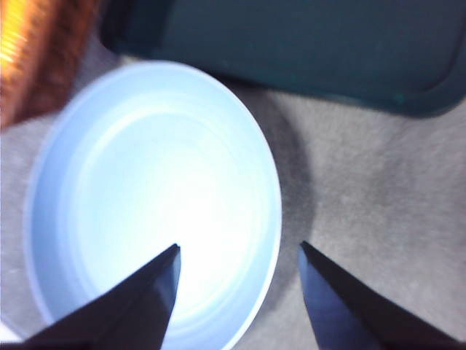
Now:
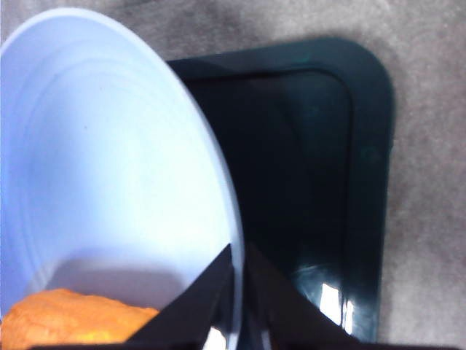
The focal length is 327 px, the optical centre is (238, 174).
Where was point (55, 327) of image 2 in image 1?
out of view
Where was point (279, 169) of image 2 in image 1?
out of view
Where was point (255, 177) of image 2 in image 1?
out of view
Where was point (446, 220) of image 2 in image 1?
out of view
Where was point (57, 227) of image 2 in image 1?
out of view
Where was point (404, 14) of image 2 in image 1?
out of view
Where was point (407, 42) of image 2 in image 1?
out of view
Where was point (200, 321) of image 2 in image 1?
on the gripper
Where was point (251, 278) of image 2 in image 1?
on the gripper
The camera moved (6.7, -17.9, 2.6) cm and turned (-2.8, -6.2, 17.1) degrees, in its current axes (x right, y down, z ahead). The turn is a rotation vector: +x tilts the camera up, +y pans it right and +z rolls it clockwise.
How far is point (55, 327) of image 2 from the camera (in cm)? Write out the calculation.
Match in image 1: out of view, so can't triangulate
Estimated depth ≈ 14.7 cm
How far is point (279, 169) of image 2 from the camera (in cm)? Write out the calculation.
Match in image 1: out of view, so can't triangulate
Estimated depth ≈ 13.5 cm
